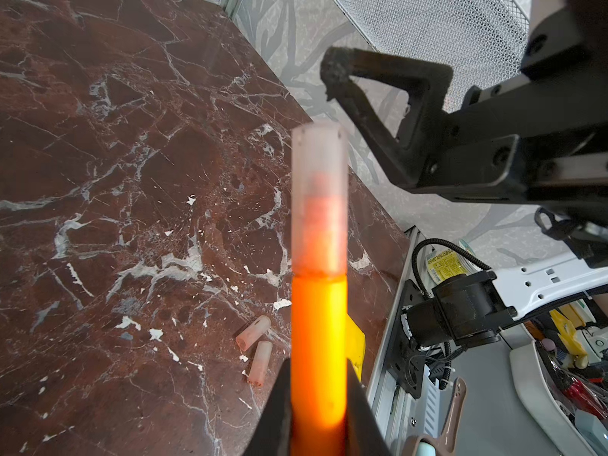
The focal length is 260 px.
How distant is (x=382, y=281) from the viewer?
1.517ft

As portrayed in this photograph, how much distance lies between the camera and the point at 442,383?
0.417m

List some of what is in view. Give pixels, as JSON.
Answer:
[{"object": "translucent cap", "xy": [319, 206]}]

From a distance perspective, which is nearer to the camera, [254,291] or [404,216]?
[254,291]

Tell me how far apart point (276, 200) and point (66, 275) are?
24.7 centimetres

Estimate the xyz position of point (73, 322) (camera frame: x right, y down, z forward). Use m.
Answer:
(-0.170, 0.065, 0.201)

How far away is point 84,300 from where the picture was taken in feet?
0.692

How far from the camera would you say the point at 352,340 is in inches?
12.80

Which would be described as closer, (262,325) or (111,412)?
(111,412)

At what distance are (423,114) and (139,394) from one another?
0.877 feet

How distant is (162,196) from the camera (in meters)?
0.292

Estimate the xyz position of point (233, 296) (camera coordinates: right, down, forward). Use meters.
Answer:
(-0.075, 0.070, 0.283)

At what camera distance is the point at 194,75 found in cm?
43.1

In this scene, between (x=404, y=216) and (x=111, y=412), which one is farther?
(x=404, y=216)

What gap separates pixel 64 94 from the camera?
284 millimetres

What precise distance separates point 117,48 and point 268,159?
0.238 metres

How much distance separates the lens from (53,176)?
0.241 m

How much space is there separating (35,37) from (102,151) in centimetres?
14.8
